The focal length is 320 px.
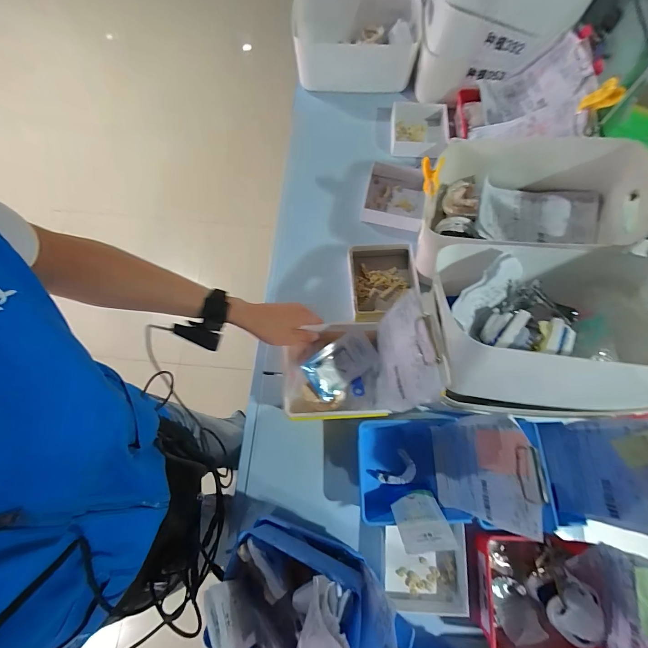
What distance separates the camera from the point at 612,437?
0.431 m

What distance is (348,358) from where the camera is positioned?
1.758 feet

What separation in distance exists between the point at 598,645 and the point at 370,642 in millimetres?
332

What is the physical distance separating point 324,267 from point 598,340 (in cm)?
46.2

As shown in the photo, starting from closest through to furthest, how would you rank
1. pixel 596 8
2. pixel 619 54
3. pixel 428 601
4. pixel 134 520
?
pixel 134 520 → pixel 428 601 → pixel 596 8 → pixel 619 54

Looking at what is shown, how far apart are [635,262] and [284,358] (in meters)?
0.512

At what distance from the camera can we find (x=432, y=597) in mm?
472

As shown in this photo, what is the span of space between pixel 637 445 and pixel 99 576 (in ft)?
2.166

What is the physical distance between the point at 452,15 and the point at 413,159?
0.225 metres

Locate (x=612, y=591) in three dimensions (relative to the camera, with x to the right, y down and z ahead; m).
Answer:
(0.387, 0.360, 0.411)

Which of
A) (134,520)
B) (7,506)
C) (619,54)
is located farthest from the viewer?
(619,54)

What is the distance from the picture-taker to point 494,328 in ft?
1.363

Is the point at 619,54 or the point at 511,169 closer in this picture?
the point at 511,169

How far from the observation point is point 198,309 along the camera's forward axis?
465 mm

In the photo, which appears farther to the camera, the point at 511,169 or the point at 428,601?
the point at 511,169

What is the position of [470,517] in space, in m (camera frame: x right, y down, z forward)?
(0.218, 0.289, 0.462)

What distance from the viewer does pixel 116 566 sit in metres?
0.351

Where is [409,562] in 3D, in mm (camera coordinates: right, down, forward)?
(136, 381, 491)

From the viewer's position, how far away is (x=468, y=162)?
0.570 metres

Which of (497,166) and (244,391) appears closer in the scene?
(497,166)

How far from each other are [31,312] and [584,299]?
651 mm

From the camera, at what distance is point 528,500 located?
369 millimetres

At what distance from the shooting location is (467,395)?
41.8cm
